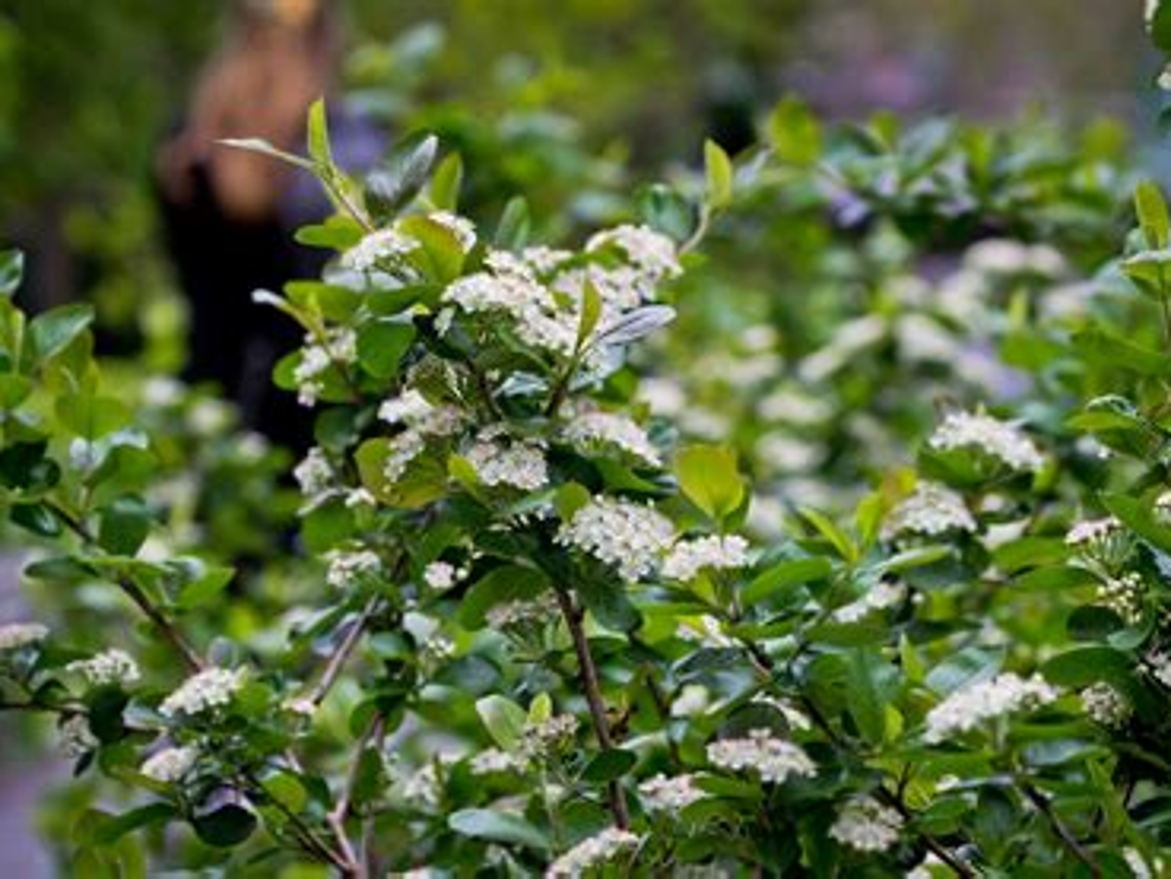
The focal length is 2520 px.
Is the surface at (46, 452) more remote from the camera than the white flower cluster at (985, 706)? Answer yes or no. yes
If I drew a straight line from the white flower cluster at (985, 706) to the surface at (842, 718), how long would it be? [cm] ~11 centimetres
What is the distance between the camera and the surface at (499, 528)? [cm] ~105 centimetres
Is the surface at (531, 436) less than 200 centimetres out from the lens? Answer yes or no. yes
